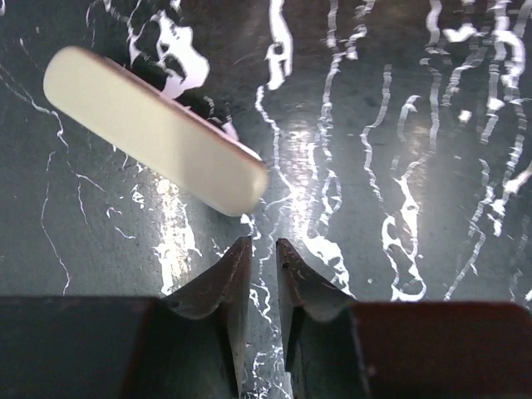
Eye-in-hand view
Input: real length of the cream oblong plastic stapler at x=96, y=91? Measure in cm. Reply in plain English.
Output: About 10.3 cm.
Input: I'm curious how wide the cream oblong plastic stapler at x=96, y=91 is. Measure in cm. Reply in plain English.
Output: Looks like 3.0 cm.
